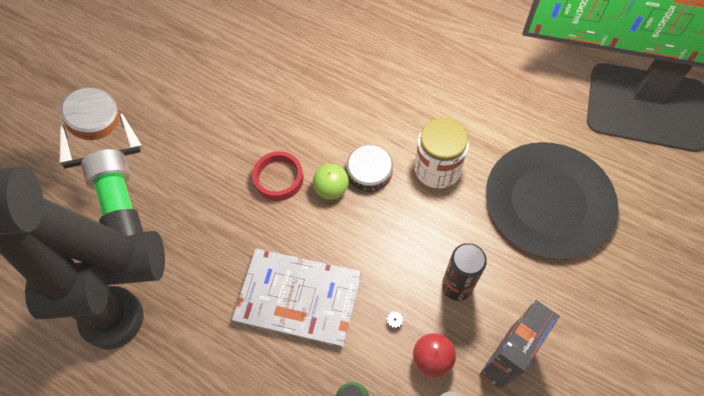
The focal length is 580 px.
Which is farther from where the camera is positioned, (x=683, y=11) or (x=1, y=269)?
(x=1, y=269)

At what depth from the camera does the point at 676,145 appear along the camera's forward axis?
108.2 cm

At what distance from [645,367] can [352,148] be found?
2.031 feet

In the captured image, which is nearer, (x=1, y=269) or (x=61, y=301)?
(x=61, y=301)

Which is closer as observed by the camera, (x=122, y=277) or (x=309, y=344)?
(x=122, y=277)

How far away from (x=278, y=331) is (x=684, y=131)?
0.839m

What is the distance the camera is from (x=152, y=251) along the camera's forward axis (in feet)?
2.818

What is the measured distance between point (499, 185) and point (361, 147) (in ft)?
0.857

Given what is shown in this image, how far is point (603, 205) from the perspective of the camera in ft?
3.374

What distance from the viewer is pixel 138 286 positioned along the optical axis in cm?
99.7

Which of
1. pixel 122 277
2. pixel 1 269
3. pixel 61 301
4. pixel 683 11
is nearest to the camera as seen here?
pixel 61 301

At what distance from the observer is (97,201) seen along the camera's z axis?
1072 mm

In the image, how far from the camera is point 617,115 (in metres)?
1.114

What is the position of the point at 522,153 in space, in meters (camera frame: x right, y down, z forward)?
(0.318, -0.083, 1.077)

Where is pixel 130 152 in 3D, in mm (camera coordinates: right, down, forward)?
(-362, -74, 947)

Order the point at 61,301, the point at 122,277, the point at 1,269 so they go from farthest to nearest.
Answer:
the point at 1,269
the point at 122,277
the point at 61,301

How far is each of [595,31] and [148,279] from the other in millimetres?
838

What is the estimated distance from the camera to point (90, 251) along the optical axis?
772mm

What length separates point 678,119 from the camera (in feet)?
3.629

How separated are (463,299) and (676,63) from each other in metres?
0.566

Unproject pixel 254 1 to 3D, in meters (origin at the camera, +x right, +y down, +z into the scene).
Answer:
(-0.215, -0.435, 1.283)

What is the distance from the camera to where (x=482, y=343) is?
3.078ft

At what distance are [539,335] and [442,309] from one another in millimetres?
210
